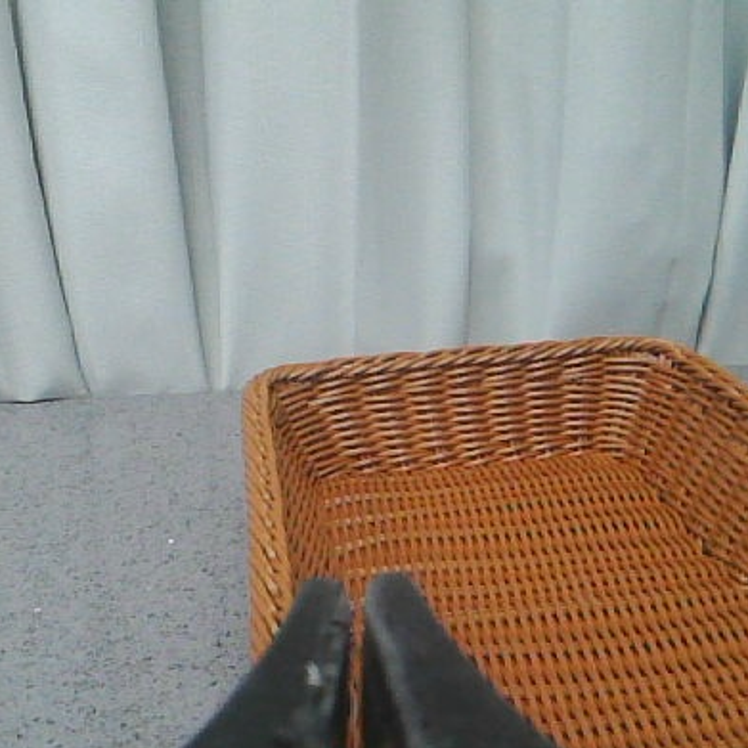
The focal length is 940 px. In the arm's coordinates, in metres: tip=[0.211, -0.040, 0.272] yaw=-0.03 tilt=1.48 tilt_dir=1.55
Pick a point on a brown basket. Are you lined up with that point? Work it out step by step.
Brown basket: pixel (722, 616)
Spot straight below the gripper: below the image
Gap right in the image ≈ 0.154 m
Gap up in the image ≈ 0.218 m
Image right, in the arm's axes = (cos(yaw), sin(yaw)) = (cos(-0.03), sin(-0.03)) = (1.000, -0.030)
Image up, in the arm's axes = (-sin(yaw), cos(yaw)) = (0.030, 1.000)
Move = gap right × image right + gap up × image up = 0.154 × (1.000, -0.030) + 0.218 × (0.030, 1.000) = (0.161, 0.213) m
New position = tip + move = (0.211, -0.040) + (0.161, 0.213) = (0.372, 0.173) m
Distance to move = √(0.161² + 0.213²) = 0.267 m
Lined up (within 0.02 m)? 0.267 ≥ 0.02, so no
